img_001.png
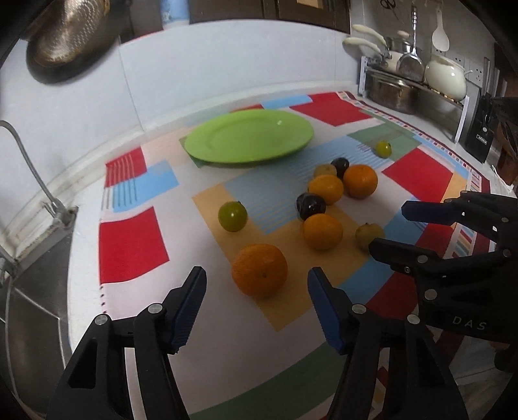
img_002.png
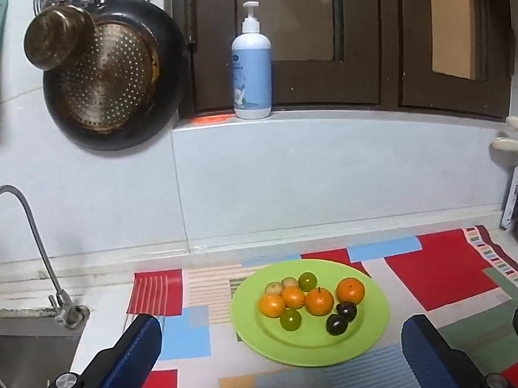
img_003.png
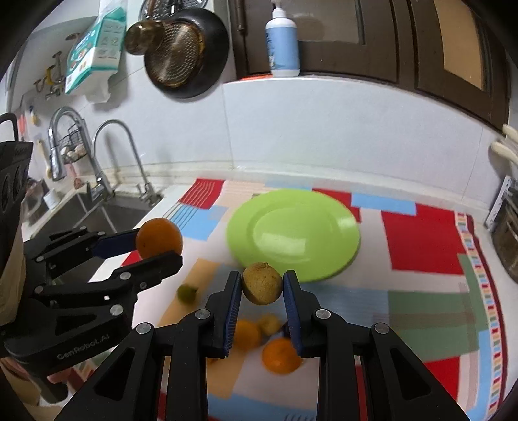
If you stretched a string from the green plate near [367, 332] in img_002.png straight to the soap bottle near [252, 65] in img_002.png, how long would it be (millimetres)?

~402 millimeters

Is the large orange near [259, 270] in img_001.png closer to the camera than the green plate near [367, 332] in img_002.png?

Yes

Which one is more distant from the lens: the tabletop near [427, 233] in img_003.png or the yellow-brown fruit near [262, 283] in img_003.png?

The tabletop

